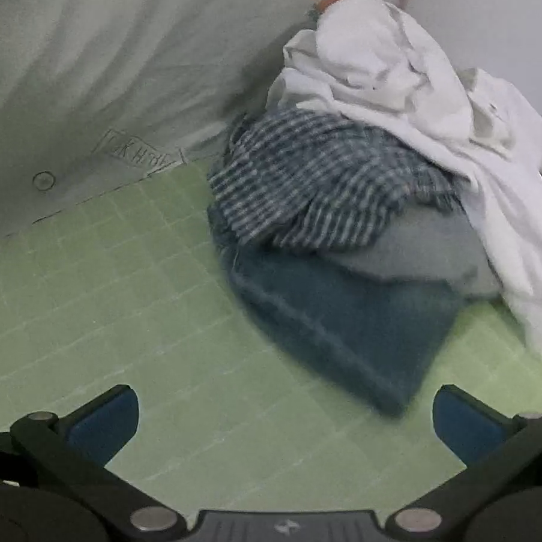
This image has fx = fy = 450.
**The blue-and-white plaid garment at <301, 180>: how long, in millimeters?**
Maybe 240 millimetres.

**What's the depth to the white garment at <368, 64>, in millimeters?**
The white garment at <368, 64> sits about 415 millimetres away.

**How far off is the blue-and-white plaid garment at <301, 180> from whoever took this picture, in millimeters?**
Depth: 400 millimetres.

